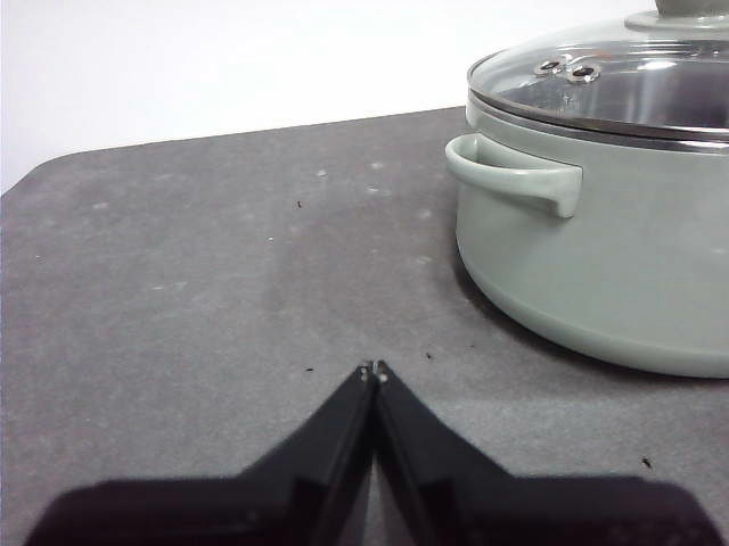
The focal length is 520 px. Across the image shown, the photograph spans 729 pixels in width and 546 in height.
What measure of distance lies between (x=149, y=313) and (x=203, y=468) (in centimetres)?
15.7

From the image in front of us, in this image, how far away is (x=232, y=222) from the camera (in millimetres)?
495

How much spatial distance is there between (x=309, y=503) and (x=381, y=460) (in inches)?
2.03

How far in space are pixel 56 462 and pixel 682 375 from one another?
1.068ft

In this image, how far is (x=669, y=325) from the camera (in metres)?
0.247

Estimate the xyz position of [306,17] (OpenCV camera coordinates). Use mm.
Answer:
(-88, -341, 690)

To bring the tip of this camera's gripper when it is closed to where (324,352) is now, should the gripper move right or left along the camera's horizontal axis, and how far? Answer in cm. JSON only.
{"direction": "left", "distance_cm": 3.1}

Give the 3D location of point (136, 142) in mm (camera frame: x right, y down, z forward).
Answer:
(-337, -186, 739)

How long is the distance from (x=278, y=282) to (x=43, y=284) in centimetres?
19.5

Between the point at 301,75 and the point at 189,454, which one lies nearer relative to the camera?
the point at 189,454

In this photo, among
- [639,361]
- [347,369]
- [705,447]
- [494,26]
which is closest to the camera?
[705,447]

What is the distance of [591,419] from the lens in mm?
263

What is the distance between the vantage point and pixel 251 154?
665mm

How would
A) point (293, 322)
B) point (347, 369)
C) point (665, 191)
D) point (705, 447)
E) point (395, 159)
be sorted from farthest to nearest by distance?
point (395, 159)
point (293, 322)
point (347, 369)
point (705, 447)
point (665, 191)

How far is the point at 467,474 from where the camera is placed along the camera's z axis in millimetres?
78

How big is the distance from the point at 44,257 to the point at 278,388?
29.9 centimetres

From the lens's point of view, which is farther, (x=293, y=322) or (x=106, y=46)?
(x=106, y=46)

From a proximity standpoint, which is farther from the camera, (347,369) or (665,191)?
(347,369)

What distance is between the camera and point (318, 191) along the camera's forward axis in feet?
1.786

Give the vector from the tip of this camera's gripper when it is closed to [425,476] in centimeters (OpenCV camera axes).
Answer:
(0.8, 0.4, -5.5)

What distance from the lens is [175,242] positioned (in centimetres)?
46.9

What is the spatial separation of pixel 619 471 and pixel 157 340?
283 mm

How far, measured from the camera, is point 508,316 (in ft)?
1.114

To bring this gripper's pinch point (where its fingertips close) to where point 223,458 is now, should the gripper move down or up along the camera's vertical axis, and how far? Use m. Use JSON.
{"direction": "down", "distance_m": 0.067}

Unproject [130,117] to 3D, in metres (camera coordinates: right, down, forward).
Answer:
(-0.336, -0.216, 0.720)

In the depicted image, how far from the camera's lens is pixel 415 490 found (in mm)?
76

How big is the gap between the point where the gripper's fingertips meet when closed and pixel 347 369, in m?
0.180
